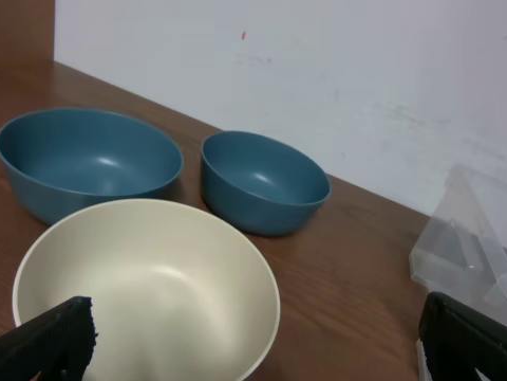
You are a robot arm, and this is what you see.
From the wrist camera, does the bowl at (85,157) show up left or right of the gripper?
Left.
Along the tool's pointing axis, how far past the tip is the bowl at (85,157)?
12.1 inches.
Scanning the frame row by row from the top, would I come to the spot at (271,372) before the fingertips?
No.
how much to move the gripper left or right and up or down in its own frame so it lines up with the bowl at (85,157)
7.7 inches to the left; 2.7 inches down.
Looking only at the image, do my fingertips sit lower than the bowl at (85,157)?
Yes.
